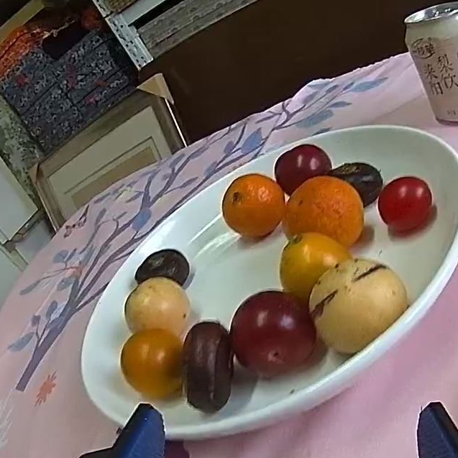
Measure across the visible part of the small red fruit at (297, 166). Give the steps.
Real span ≈ 3.9 cm
Edge pixels: (276, 179), (324, 151)
Span in the image = √((324 − 276)² + (179 − 151)²) = 56 px
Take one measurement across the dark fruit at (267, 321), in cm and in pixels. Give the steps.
Real span ≈ 3.6 cm
Edge pixels: (257, 293), (286, 371)
Span in the image = √((286 − 257)² + (371 − 293)²) = 83 px
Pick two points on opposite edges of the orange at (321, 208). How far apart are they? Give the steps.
Real span ≈ 4.2 cm
Edge pixels: (288, 201), (362, 217)
Span in the image = √((362 − 288)² + (217 − 201)²) = 76 px
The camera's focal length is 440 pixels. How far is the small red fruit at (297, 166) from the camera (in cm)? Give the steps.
Depth = focal length × real span / span in the image = 440 × 3.9 / 56 = 30.6 cm
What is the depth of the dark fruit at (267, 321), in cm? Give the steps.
Depth = focal length × real span / span in the image = 440 × 3.6 / 83 = 19.1 cm
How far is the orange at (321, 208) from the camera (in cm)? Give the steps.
Depth = focal length × real span / span in the image = 440 × 4.2 / 76 = 24.3 cm
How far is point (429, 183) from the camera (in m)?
0.25
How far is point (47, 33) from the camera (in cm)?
119.9
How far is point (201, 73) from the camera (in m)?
1.09
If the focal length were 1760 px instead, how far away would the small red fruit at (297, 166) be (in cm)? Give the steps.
Depth = focal length × real span / span in the image = 1760 × 3.9 / 56 = 122.6 cm
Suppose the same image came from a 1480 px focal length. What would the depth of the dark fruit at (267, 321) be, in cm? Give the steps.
Depth = focal length × real span / span in the image = 1480 × 3.6 / 83 = 64.2 cm
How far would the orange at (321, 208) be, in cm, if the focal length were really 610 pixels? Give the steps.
Depth = focal length × real span / span in the image = 610 × 4.2 / 76 = 33.7 cm
